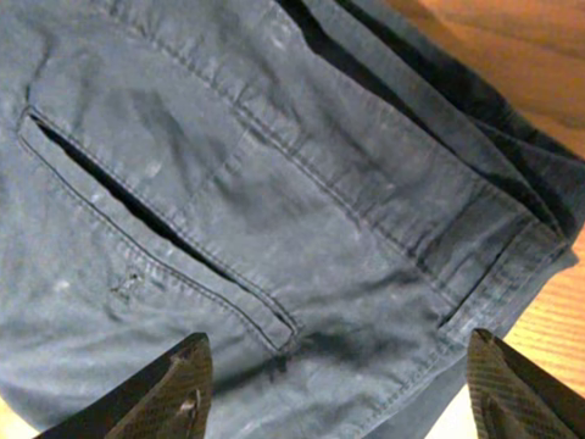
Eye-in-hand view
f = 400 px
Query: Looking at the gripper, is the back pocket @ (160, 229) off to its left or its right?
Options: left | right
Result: left
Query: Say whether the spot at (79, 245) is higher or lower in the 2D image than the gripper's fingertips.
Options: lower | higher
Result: higher
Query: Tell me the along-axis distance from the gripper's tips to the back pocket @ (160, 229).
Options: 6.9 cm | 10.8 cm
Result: 10.8 cm
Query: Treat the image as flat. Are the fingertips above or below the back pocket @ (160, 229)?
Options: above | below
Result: below
